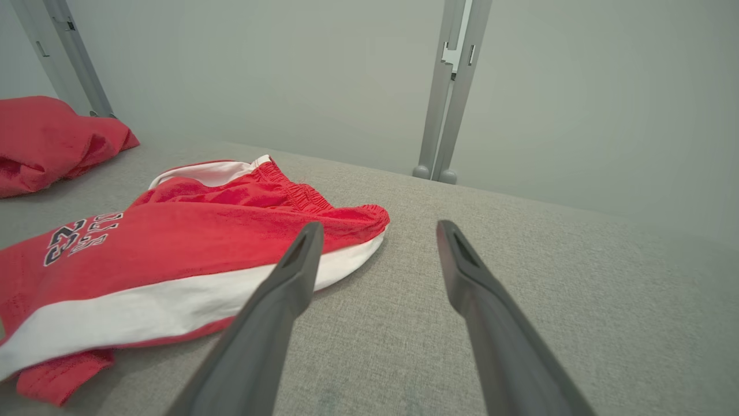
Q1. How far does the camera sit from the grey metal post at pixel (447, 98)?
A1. Close to 59 cm.

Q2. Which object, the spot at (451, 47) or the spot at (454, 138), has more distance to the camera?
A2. I'd go with the spot at (454, 138).

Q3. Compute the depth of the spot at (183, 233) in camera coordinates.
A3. 20 cm from the camera.

